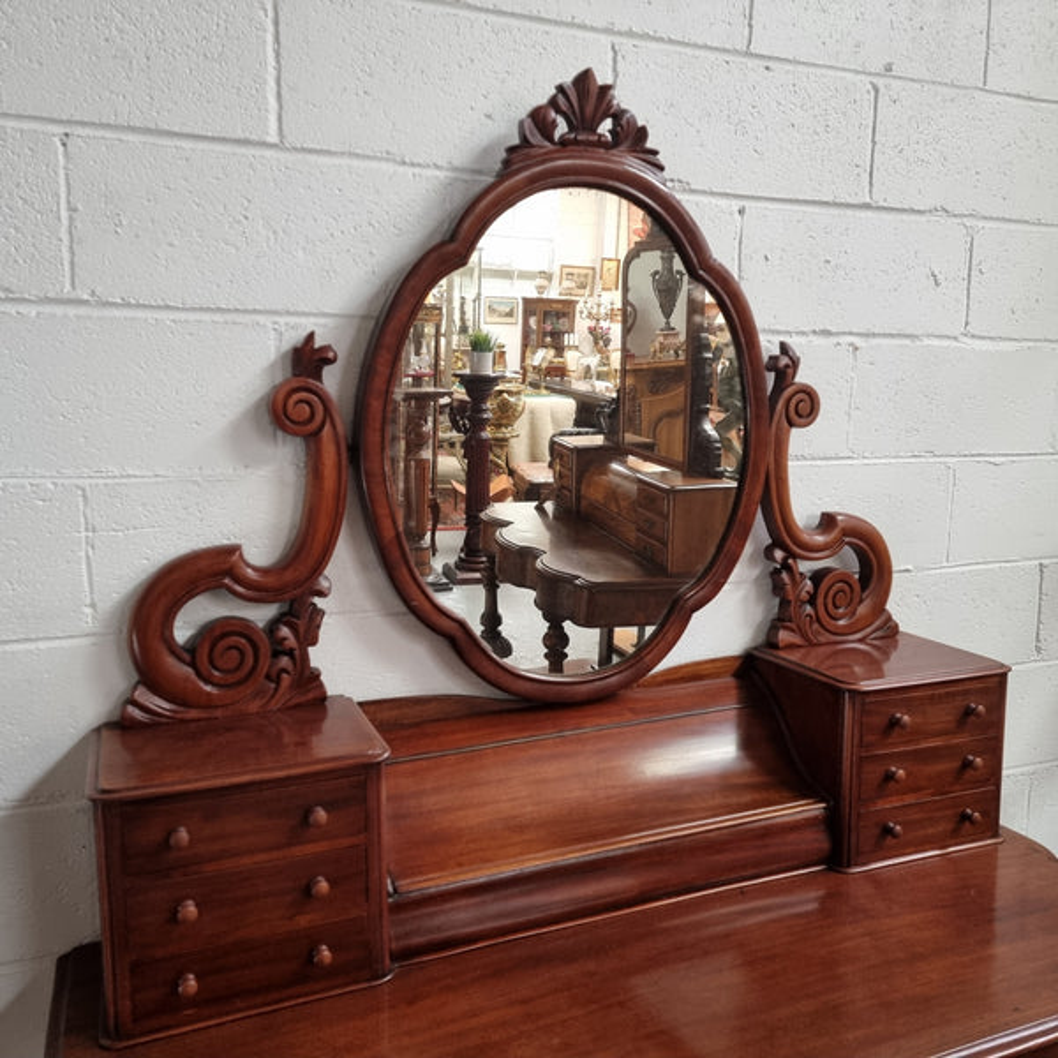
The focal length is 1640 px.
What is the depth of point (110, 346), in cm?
174.6
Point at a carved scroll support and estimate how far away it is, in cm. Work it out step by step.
Pixel: (295, 582)
Opposite edges: (182, 720), (334, 353)
Apparent span = sqrt((334 - 182)**2 + (720 - 353)**2) = 397 px
Physical span ~ 43.9 cm
Depth = focal length * physical span / apparent span = 1640 * 43.9 / 397 = 181.4 cm
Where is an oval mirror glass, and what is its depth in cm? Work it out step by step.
Pixel: (565, 429)
Opposite edges: (543, 699), (586, 149)
Apparent span = sqrt((586 - 543)**2 + (699 - 149)**2) = 552 px
Physical span ~ 65.1 cm
Depth = focal length * physical span / apparent span = 1640 * 65.1 / 552 = 193.4 cm
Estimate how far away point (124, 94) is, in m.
1.72
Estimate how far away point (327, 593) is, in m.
1.85
